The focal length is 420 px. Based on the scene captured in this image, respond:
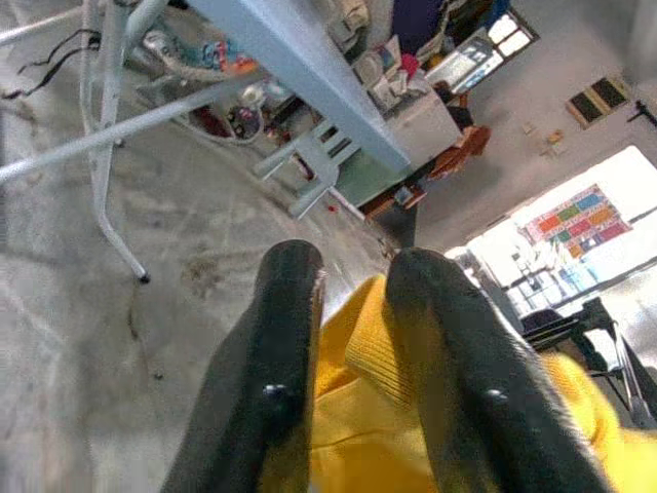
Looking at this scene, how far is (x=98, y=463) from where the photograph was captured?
74.6 centimetres

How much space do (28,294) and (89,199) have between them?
1.012 feet

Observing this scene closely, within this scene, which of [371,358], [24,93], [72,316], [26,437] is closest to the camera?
[371,358]

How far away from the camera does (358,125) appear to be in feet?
2.323

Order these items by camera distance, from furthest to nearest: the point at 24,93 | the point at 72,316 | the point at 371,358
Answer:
the point at 24,93, the point at 72,316, the point at 371,358

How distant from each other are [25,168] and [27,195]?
0.244 m

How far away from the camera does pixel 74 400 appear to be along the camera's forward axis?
2.510ft

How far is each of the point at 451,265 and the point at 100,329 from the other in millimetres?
954

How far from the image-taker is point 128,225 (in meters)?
1.080

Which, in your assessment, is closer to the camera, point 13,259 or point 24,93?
point 13,259

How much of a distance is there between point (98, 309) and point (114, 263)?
5.31 inches

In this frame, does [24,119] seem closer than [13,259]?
No

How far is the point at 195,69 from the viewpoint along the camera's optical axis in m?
1.465

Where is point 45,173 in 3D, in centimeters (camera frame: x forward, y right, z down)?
(95.6, -66.3, -17.2)

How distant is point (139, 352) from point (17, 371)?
0.234 metres

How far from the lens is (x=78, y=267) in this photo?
0.901 metres

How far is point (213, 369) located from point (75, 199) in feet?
3.619

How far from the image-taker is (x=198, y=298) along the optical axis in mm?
1158

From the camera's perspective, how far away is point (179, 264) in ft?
3.811

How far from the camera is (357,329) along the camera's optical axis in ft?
0.310

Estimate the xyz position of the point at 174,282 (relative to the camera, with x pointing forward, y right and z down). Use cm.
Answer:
(111.0, -42.2, 9.6)

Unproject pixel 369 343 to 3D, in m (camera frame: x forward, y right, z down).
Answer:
(0.090, 0.008, 0.021)

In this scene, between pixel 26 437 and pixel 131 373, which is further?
pixel 131 373
